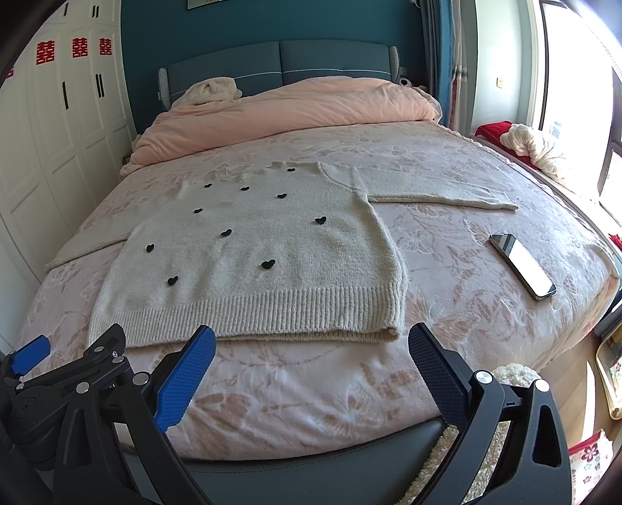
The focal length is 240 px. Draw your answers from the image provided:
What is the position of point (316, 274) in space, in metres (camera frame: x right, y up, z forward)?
(0.005, -0.017, 0.310)

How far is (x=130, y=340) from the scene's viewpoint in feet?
0.768

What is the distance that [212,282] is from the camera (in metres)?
0.307

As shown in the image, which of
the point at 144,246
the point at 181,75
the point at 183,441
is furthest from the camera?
the point at 181,75

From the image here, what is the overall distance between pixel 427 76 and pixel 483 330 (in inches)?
89.85

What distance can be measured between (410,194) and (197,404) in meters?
0.519

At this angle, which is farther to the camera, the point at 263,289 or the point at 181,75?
the point at 181,75

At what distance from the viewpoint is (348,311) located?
10.37 inches

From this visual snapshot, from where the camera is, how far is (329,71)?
1413 millimetres

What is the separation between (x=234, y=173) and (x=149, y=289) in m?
0.423

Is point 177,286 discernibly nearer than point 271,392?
No

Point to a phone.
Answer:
(523, 266)

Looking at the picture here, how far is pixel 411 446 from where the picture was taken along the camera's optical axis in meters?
0.181

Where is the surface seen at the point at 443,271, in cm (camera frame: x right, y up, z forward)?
(18.8, -1.5, 31.2)

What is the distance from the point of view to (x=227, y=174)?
2.016ft

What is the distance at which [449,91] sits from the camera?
1370mm

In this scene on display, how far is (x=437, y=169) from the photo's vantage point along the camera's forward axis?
621 mm

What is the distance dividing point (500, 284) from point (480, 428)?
0.336 m
